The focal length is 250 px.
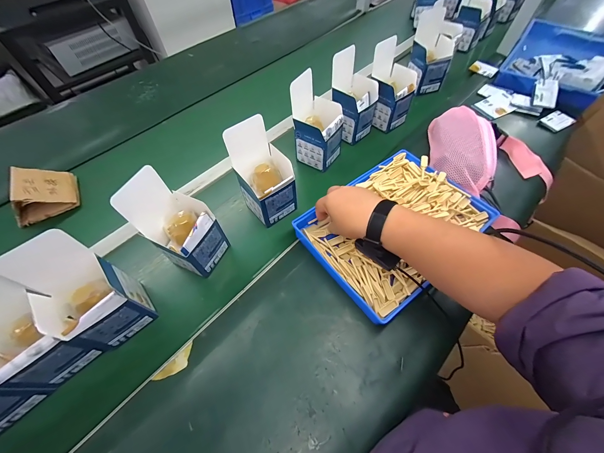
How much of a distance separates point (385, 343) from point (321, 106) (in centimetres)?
49.1

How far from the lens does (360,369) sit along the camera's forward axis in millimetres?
382

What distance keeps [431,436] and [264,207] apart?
390 millimetres

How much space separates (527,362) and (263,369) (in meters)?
0.326

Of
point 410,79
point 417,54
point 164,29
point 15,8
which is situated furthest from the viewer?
point 164,29

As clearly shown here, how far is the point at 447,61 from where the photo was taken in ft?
2.351

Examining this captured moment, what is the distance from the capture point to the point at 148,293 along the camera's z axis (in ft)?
1.527

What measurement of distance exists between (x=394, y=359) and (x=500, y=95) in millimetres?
782

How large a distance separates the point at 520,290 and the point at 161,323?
0.538 m

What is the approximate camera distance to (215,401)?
0.366 metres

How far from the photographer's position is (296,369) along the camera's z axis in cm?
38.6

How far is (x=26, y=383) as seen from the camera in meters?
0.337

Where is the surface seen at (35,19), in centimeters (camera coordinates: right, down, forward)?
(-145.3, -112.5, 138.9)

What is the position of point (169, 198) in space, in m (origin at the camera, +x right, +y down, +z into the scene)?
(-0.223, -0.047, 0.428)

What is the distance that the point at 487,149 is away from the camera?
529 mm

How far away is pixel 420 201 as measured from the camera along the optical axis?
48.1 cm

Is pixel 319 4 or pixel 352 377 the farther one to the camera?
pixel 319 4

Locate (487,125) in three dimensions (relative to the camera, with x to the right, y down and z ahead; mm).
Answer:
(406, -221, 558)

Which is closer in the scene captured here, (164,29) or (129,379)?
(129,379)

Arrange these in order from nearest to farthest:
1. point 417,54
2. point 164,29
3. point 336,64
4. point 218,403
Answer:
1. point 218,403
2. point 336,64
3. point 417,54
4. point 164,29

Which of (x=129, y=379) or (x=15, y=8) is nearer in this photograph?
(x=129, y=379)

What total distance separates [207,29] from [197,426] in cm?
243.5

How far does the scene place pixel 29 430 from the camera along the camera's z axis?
1.249 feet
